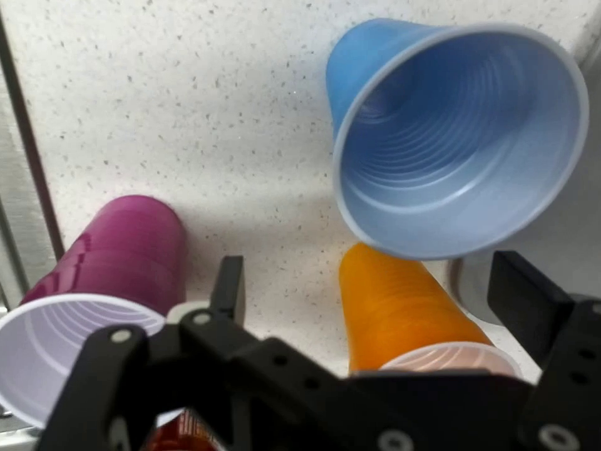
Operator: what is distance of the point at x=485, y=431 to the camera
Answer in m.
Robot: 0.080 metres
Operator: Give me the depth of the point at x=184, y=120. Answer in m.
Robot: 0.264 metres
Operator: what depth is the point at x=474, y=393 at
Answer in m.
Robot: 0.089 metres
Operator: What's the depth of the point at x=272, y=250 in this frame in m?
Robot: 0.323 metres
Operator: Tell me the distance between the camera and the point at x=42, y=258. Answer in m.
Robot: 0.298 metres
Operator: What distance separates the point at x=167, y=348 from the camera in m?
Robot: 0.111 metres
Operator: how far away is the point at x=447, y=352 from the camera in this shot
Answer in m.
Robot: 0.219 metres
